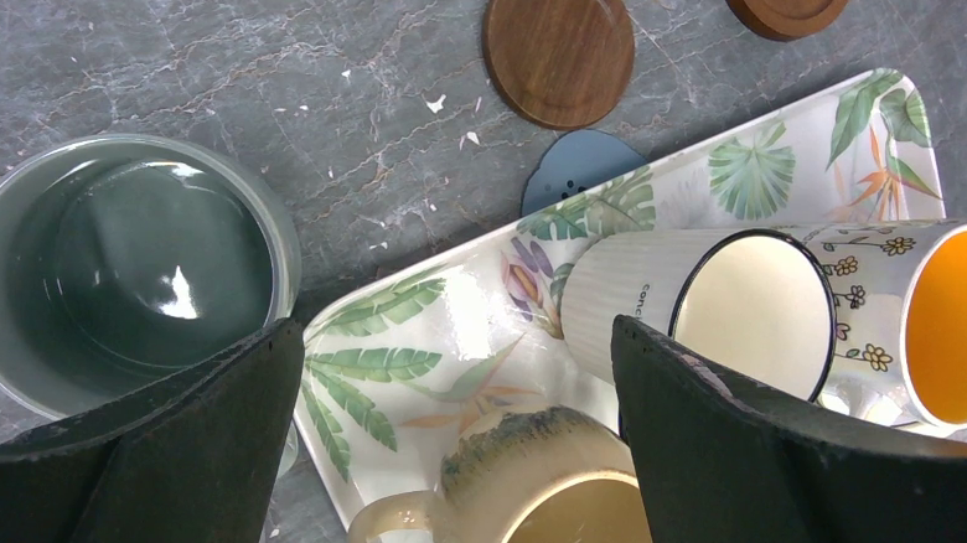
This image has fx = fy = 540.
Prompt: What's the left-right separation from the fingertips to the rimmed wooden coaster at (556,27)?
Options: left by 2.1 in | right by 2.1 in
Response: right by 2.1 in

Prompt: The distance from the gripper fingertips to the grey-green cup is what?
Options: 1.5 in | 6.6 in | 13.8 in | 3.1 in
Response: 6.6 in

Prompt: Along the approach vector, what's the offset from the TCP to the rimmed wooden coaster at (556,27)?
Options: 7.7 in | 3.7 in
Response: 7.7 in

